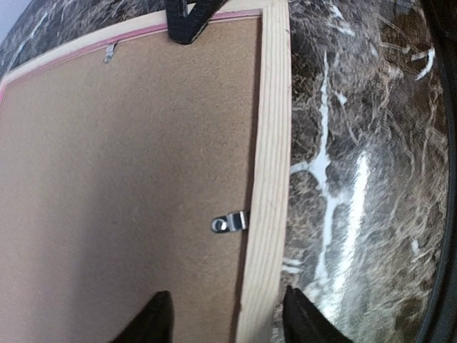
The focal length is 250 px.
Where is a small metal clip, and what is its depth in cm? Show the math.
Location: (235, 221)
Edge pixels: (211, 226), (249, 219)
Apparent size = sqrt((249 - 211)^2 + (226 - 219)^2) = 39 px
Real size ≈ 1.8 cm
Depth = focal length * real size / apparent size = 250 * 1.8 / 39 = 11.5 cm
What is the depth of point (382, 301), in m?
0.126
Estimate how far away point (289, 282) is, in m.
0.143
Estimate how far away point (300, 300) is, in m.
0.077
